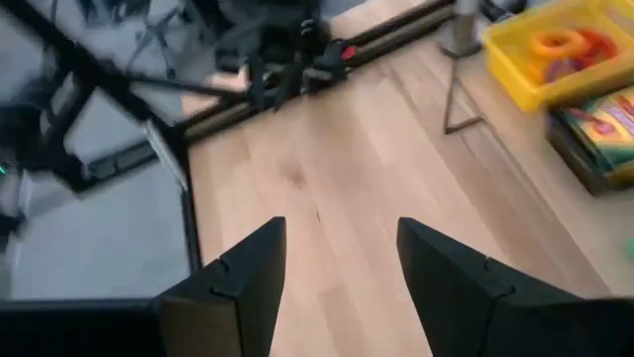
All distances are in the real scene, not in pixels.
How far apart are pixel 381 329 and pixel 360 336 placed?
0.033m

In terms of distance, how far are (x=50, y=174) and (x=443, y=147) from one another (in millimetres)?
799

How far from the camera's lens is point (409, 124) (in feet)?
1.971

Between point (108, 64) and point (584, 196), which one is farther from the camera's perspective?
point (108, 64)

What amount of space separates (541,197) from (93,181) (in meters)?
0.905

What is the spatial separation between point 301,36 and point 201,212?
391 millimetres

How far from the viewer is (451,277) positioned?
0.073 metres

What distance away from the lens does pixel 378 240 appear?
1.705ft

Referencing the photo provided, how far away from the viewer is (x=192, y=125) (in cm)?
74.6

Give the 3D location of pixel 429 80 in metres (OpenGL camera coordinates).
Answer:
(0.223, 0.187, -0.631)

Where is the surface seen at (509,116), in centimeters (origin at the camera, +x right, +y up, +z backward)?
(33.4, 10.2, -55.0)

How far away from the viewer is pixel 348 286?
50.2cm

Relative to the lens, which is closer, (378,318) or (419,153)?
(378,318)

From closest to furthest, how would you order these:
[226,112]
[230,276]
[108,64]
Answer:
[230,276] → [108,64] → [226,112]

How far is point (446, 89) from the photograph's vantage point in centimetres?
61.0

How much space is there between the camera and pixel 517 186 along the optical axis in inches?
19.51

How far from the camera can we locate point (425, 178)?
0.544 meters
